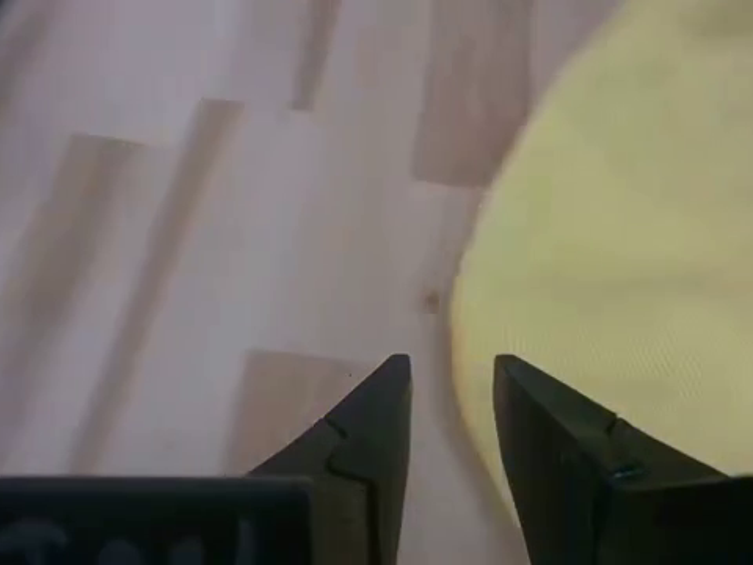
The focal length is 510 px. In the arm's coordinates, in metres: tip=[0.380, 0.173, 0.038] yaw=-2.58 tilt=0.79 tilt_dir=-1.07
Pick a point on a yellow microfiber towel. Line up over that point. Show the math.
Yellow microfiber towel: at (752, 174)
Spot straight below the gripper: (427, 416)
Gap right in the picture ≈ 0.125 m
Gap up in the picture ≈ 0.090 m
Picture right, in the arm's axes = (cos(yaw), sin(yaw)) = (cos(-2.58), sin(-2.58)) = (-0.846, -0.533)
Picture up, in the arm's axes = (-sin(yaw), cos(yaw)) = (0.533, -0.846)
Move = gap right × picture right + gap up × picture up = 0.125 × (-0.846, -0.533) + 0.090 × (0.533, -0.846) = (-0.058, -0.143) m
Goal = tip + move = (0.380, 0.173) + (-0.058, -0.143) = (0.322, 0.030) m
Length of the move = √((-0.058)² + (-0.143)²) = 0.154 m
Already lined up (within 0.02 m)? 0.154 ≥ 0.02, so no
